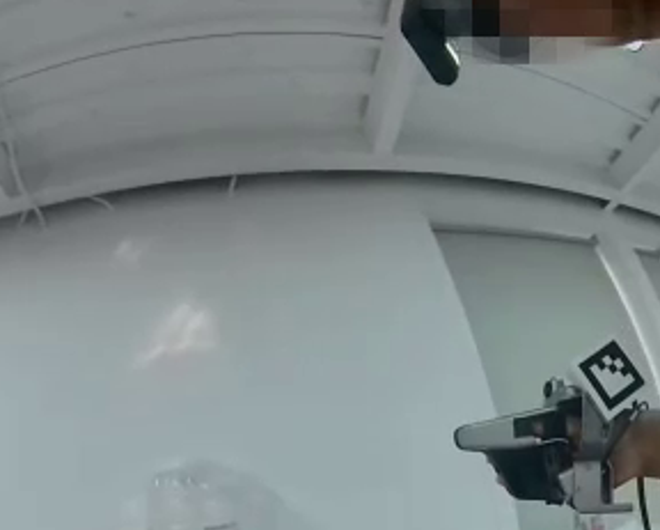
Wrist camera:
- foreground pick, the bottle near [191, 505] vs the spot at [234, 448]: the bottle near [191, 505]
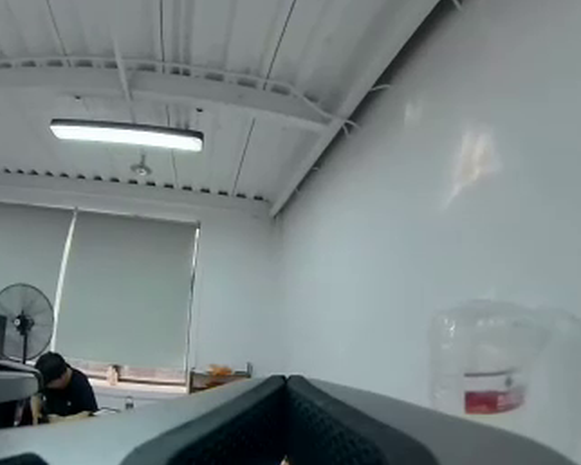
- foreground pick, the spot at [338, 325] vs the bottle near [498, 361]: the bottle near [498, 361]
